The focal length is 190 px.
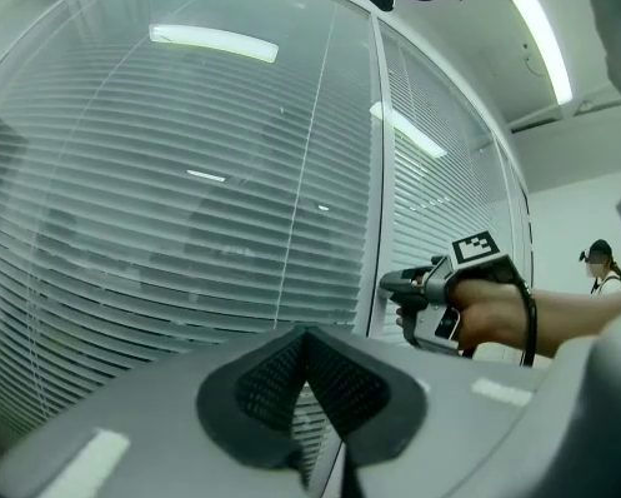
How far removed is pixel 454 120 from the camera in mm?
607

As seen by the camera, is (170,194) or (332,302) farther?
(332,302)

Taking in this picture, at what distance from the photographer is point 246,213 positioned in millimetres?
265

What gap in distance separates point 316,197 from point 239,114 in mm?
198

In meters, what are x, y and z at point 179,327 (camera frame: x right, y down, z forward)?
(-0.177, 0.108, 0.218)

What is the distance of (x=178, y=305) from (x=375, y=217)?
1.171 ft

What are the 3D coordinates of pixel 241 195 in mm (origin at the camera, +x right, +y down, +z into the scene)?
(-102, -78, 264)

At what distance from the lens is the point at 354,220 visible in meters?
0.340

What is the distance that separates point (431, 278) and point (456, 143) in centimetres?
73.1

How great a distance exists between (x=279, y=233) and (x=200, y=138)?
0.196 metres

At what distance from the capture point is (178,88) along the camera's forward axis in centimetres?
22.0

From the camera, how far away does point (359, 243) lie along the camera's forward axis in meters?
0.340

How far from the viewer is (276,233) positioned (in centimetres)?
28.2

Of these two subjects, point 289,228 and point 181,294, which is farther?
point 289,228

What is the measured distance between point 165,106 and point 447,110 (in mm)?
1002

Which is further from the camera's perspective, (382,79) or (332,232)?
(382,79)

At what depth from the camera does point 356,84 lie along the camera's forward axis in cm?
38.0

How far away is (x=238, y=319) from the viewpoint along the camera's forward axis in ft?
0.822

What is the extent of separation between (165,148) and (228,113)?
118 millimetres

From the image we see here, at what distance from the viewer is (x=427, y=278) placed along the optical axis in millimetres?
206

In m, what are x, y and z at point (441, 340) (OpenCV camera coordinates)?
(0.142, 0.102, 0.172)
